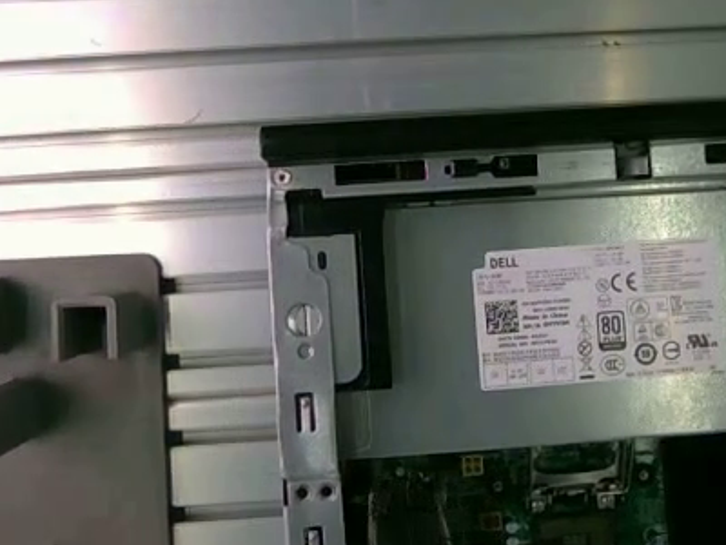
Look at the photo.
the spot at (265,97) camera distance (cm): 37.8
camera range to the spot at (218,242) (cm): 37.8
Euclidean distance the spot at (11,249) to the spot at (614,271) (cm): 30.4
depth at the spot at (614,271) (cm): 22.4
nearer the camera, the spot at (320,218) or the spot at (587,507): spot at (320,218)
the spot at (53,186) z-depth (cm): 37.6
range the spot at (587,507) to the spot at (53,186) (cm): 32.2
